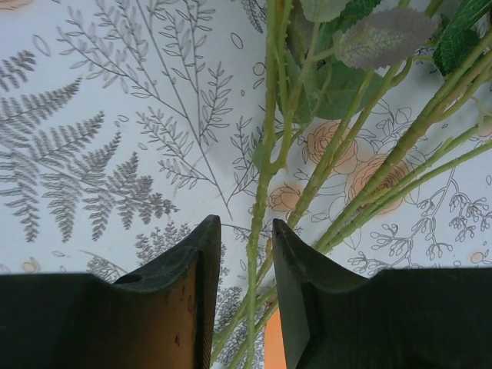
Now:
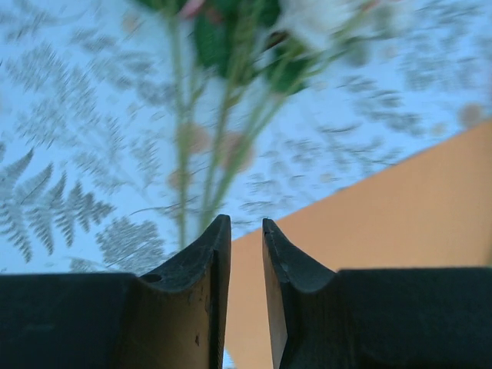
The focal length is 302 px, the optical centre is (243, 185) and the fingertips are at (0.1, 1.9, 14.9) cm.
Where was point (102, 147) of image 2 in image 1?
[189, 117]
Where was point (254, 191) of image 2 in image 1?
[379, 246]
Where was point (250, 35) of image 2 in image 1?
out of view
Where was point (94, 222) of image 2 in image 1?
[140, 219]
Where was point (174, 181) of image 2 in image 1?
[279, 200]
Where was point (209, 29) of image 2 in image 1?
out of view
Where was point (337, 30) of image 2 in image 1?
out of view
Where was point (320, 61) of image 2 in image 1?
out of view
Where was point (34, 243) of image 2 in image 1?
[44, 220]
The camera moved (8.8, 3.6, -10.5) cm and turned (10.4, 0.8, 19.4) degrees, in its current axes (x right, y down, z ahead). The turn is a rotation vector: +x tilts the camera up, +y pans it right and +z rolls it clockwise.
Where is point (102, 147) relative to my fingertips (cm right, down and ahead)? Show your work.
In image 1: (189, 117)
Lens distortion: small
With the camera's turn undone = (189, 117) rotated by (-10.4, -0.8, -19.4) degrees = (176, 194)
Parallax in x = 176 - 102 = 74 px
Pixels from centre = 176 - 243 = -67 px
Depth = (focal length * move right - pixels from centre * move ahead) / parallax = (302 * 8.8 - (-67) * (-10.5)) / 74 = (2657.6 - 703.5) / 74 = 1954.1 / 74 = 26.4 cm
Right of the camera = (x - centre x) * depth / focal length = (102 - 243) * 26.4 / 302 = -12.3 cm
Down from the camera = (y - centre y) * depth / focal length = (147 - 185) * 26.4 / 302 = -3.3 cm
Offset = (right, down, depth) - fingertips = (-12.3, -3.3, 26.4) - (0.1, 1.9, 14.9) = (-12.4, -5.2, 11.5) cm
Would closing now pinch that exact spot? no
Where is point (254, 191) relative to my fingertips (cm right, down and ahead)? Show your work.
In image 1: (379, 246)
Lens distortion: small
With the camera's turn undone = (379, 246) rotated by (-10.4, -0.8, -19.4) degrees = (402, 253)
Parallax in x = 402 - 254 = 148 px
Pixels from centre = 402 - 243 = 159 px
Depth = (focal length * move right - pixels from centre * move ahead) / parallax = (302 * 8.8 - 159 * (-10.5)) / 148 = (2657.6 - (-1669.5)) / 148 = 4327.1 / 148 = 29.2 cm
Right of the camera = (x - centre x) * depth / focal length = (254 - 243) * 29.2 / 302 = 1.1 cm
Down from the camera = (y - centre y) * depth / focal length = (191 - 185) * 29.2 / 302 = 0.6 cm
Offset = (right, down, depth) - fingertips = (1.1, 0.6, 29.2) - (0.1, 1.9, 14.9) = (1.0, -1.3, 14.3) cm
Would closing now pinch that exact spot? no
